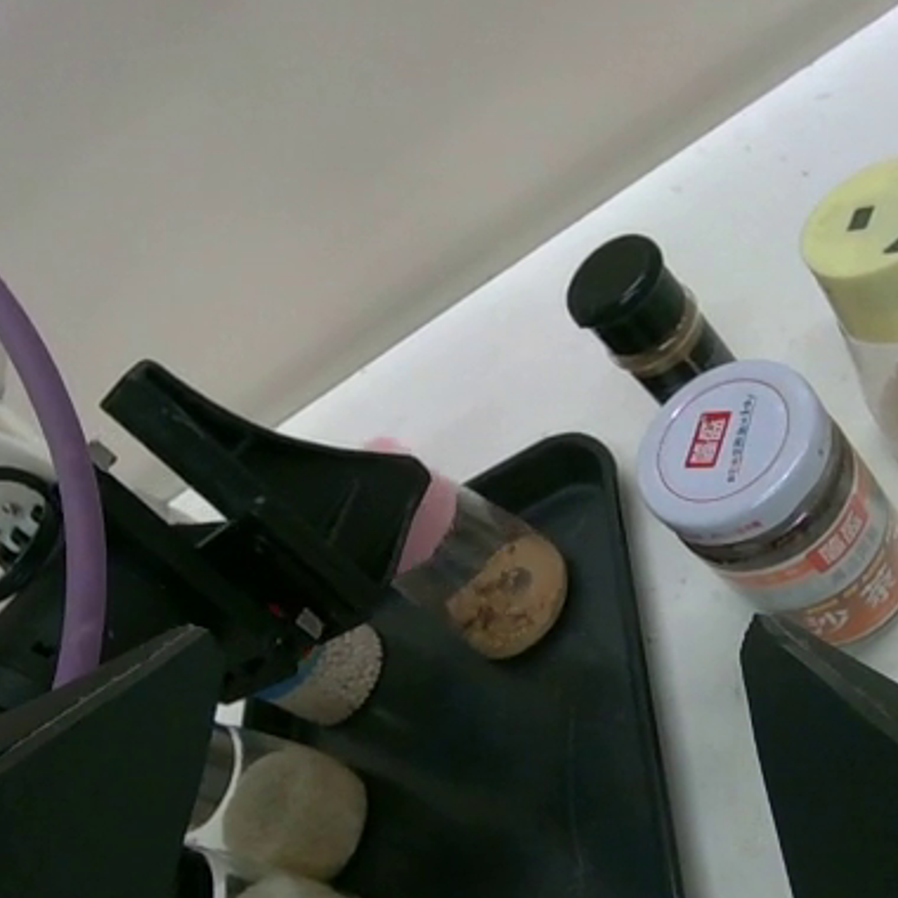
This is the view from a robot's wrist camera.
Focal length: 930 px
Ignoring sideways offset, the white-lidded jar @ (778, 502) is ahead of the fingertips along the approach axis by 9.5 centimetres.
The left/right gap between the gripper fingers and the white-lidded jar @ (778, 502) measures 8.3 centimetres to the right.
